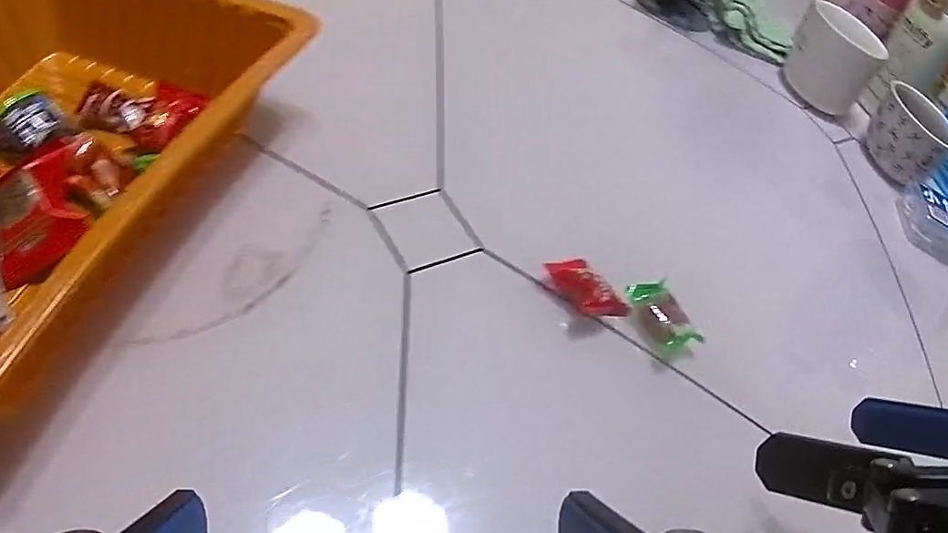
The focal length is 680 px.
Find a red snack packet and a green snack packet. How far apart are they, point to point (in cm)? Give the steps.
Red snack packet: pixel (583, 286), depth ~ 32.7 cm
Green snack packet: pixel (664, 315), depth ~ 32.7 cm
Offset across the image ~ 4.7 cm
Depth offset = 32.7 - 32.7 = 0.0 cm
Total distance = sqrt(offset across the image**2 + depth offset**2) = sqrt(4.7**2 + 0.0**2) = 4.7 cm
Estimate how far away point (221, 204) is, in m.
0.342
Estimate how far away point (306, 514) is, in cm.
26.5
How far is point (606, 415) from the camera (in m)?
0.310
